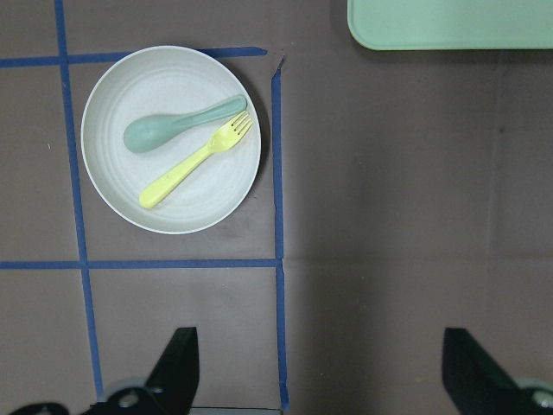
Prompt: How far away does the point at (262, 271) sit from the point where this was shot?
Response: around 18.9 in

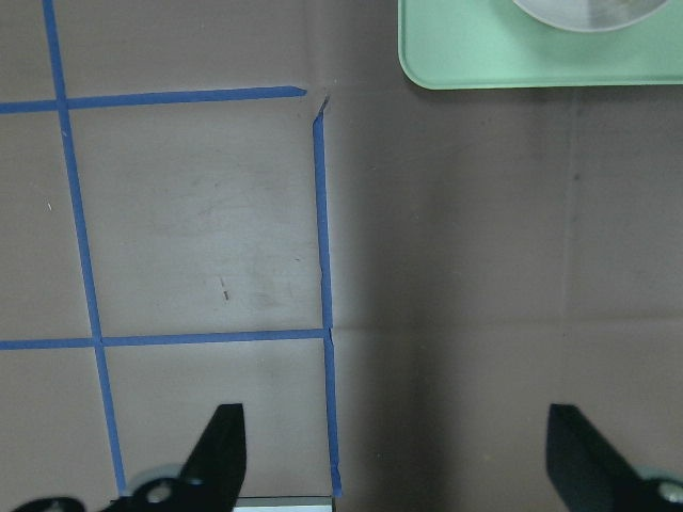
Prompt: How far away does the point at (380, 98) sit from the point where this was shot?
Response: around 18.3 in

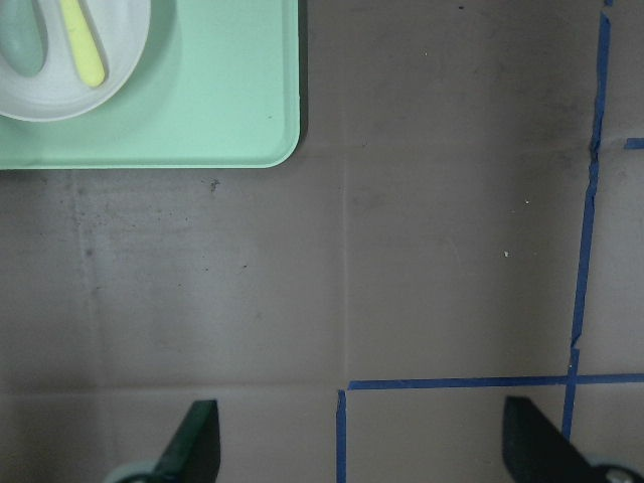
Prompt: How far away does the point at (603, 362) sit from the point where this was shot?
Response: around 18.9 in

